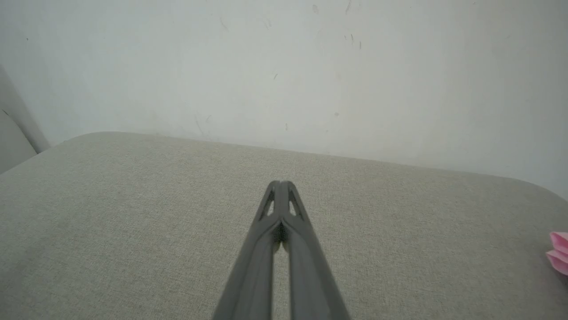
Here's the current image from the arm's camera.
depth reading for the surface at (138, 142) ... 474 mm.
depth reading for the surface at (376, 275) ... 221 mm.
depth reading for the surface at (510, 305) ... 196 mm.
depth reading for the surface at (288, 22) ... 447 mm.
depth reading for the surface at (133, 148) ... 447 mm.
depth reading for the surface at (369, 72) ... 465 mm.
